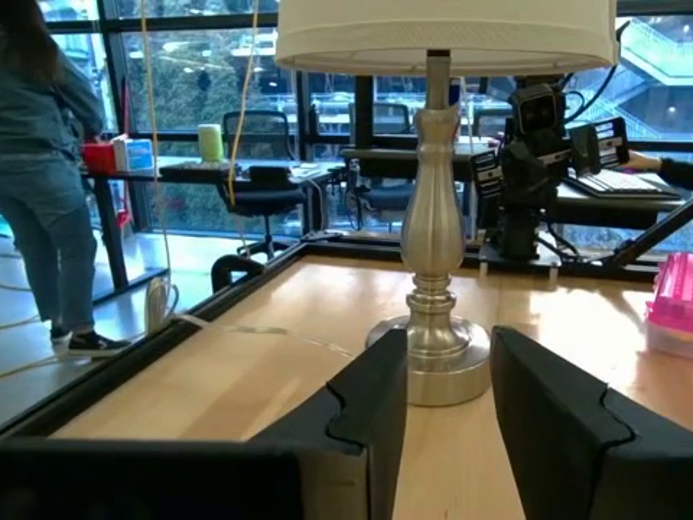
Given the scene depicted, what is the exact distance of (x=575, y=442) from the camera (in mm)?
60

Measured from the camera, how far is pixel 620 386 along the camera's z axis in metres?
0.408

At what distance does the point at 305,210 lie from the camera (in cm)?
246.1

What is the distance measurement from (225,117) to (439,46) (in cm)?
338.4

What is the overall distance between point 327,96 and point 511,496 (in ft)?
10.076

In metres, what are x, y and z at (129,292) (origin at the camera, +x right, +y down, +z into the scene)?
(-1.329, 0.202, 3.023)

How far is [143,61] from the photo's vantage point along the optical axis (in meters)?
3.557

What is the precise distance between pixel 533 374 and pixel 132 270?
11.697ft

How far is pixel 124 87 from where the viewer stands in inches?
146.92

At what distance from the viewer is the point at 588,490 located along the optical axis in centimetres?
5.7

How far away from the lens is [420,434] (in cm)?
36.0

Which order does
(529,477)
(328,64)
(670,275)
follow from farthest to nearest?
(670,275)
(328,64)
(529,477)

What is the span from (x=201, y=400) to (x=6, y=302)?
3.080 meters

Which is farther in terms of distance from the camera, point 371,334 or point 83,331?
point 83,331

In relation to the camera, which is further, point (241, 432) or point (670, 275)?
point (670, 275)

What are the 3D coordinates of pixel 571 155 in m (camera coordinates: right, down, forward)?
(0.267, -0.125, 0.531)

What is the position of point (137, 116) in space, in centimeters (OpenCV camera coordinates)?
(-159.5, -110.7, 378.3)

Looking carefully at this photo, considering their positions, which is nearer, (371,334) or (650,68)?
(371,334)

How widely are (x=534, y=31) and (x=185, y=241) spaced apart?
3.912 m

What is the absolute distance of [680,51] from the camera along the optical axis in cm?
269.9

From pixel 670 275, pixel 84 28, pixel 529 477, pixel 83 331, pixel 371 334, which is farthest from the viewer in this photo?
pixel 84 28

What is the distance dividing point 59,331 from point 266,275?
1.964 meters

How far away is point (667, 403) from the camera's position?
38.1 cm
